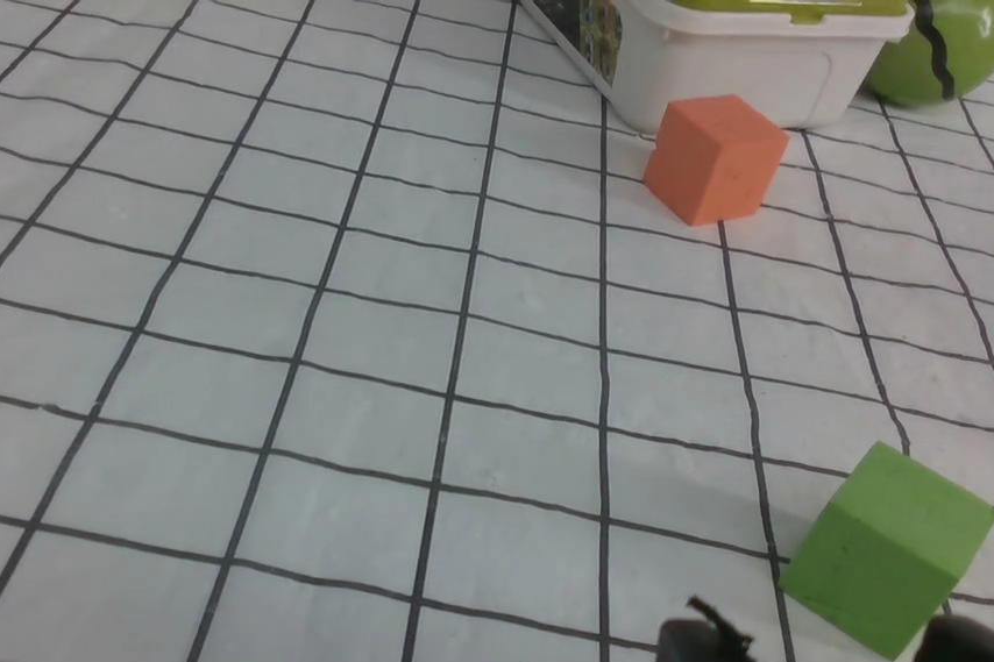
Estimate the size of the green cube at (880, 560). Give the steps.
Physical size ~ 4.8 cm
Opposite edges: (837, 626), (938, 475)
Size in the image = sqrt((938 - 837)**2 + (626 - 475)**2) = 182 px
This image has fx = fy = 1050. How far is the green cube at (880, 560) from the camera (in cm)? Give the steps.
Depth = focal length * physical size / size in the image = 1050 * 4.8 / 182 = 27.7 cm
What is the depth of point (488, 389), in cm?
33.3
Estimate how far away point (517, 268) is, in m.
0.385
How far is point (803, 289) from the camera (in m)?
0.408
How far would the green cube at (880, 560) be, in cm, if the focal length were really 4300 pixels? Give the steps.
Depth = focal length * physical size / size in the image = 4300 * 4.8 / 182 = 113.4 cm
